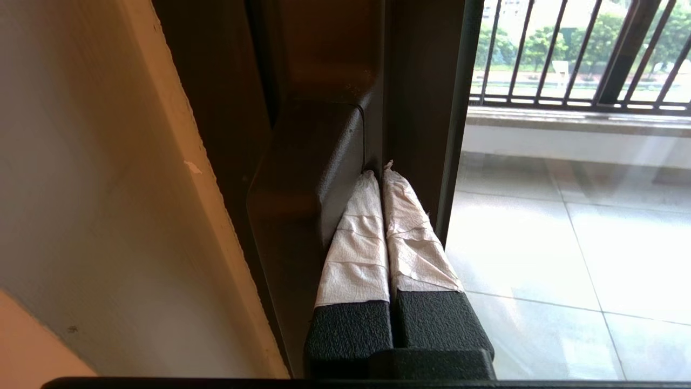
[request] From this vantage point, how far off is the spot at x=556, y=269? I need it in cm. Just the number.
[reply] 140.8
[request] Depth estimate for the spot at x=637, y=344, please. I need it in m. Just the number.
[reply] 1.147
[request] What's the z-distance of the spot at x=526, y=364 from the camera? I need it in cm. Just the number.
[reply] 111.0
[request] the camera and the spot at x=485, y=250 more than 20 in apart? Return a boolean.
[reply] true
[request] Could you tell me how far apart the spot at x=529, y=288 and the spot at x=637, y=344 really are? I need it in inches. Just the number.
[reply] 13.6
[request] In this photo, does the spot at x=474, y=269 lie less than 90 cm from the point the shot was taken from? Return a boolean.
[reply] false
